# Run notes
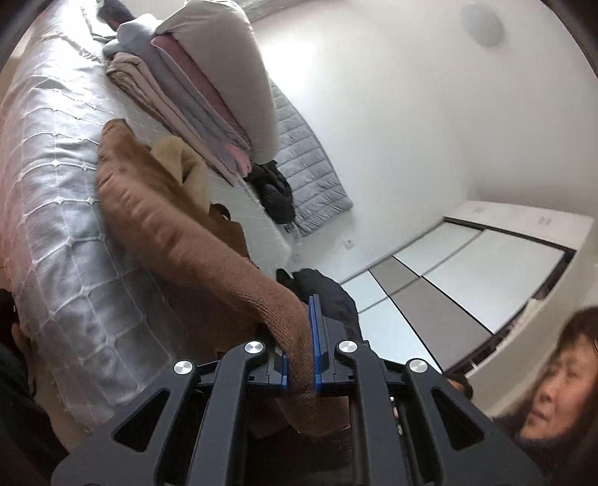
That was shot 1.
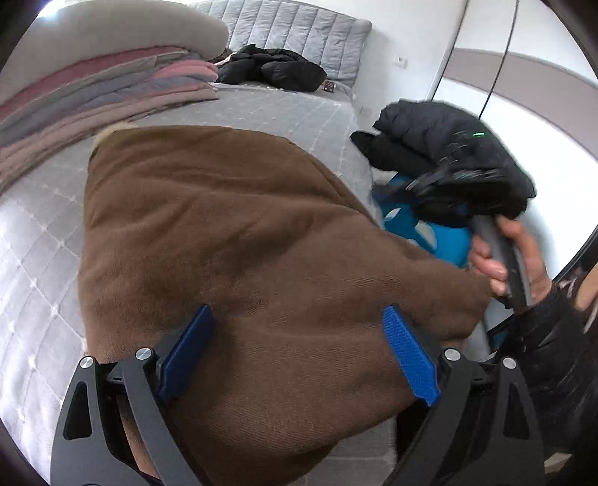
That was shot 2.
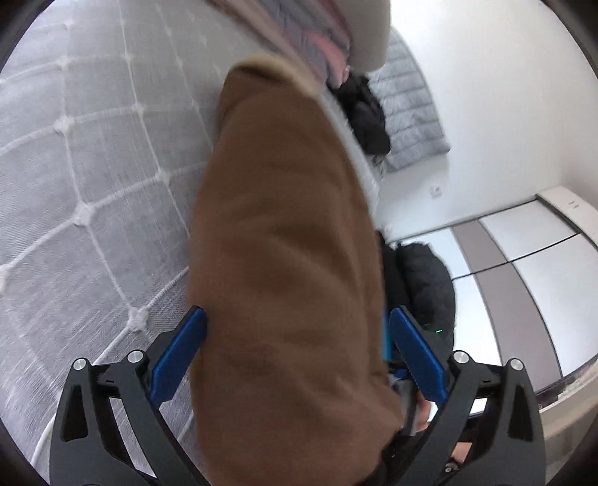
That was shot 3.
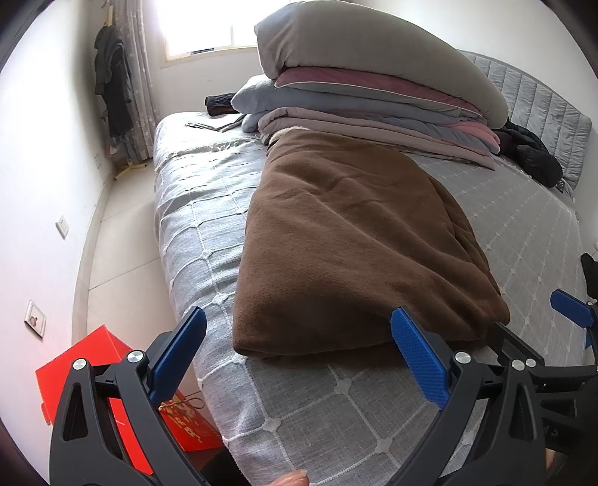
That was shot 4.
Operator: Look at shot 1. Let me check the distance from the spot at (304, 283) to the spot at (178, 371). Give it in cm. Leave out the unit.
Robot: 81.4
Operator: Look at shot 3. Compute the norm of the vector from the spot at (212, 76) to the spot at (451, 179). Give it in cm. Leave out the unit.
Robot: 198.9
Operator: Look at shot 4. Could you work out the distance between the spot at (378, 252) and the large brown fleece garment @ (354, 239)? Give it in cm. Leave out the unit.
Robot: 2.7
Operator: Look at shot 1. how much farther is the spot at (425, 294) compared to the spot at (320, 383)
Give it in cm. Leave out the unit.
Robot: 123.9
